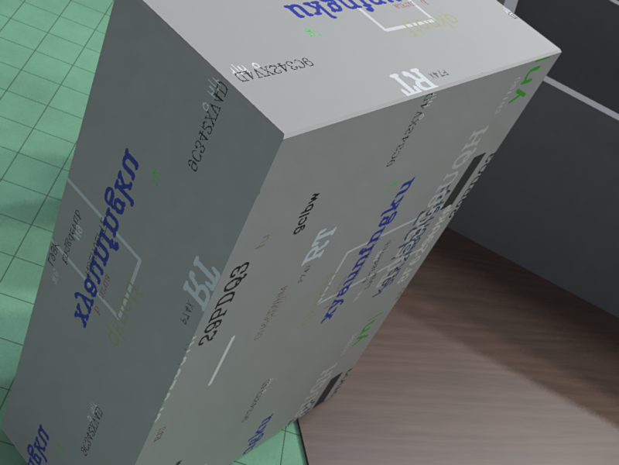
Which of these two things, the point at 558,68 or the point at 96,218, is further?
the point at 558,68

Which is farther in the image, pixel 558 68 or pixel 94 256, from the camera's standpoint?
pixel 558 68

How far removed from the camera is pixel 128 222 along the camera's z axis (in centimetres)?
25.2

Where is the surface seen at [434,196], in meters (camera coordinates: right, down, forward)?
(0.046, -0.013, 0.318)

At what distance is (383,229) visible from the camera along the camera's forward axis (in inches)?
11.93

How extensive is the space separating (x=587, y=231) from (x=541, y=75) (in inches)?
10.26

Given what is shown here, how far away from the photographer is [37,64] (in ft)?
1.76

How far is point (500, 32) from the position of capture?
0.29m

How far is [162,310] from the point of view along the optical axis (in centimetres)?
25.4

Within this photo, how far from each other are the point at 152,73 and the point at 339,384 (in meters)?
0.24

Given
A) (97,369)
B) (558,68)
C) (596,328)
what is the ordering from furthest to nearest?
(558,68)
(596,328)
(97,369)

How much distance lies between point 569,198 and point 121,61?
1.214 ft

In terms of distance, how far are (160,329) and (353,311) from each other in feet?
0.36

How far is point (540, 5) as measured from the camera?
66.8 cm

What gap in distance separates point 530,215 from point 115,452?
339 mm

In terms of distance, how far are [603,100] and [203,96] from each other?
0.55 meters

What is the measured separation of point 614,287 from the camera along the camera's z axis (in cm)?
56.2

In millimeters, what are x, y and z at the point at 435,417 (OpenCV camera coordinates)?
(65, 95, 447)

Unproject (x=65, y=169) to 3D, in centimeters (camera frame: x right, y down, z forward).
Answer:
(-13.4, -3.5, 47.9)

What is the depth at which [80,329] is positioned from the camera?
0.29 m

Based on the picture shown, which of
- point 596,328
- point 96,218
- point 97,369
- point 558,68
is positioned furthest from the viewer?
point 558,68

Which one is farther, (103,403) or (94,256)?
(103,403)

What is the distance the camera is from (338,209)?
0.849 ft
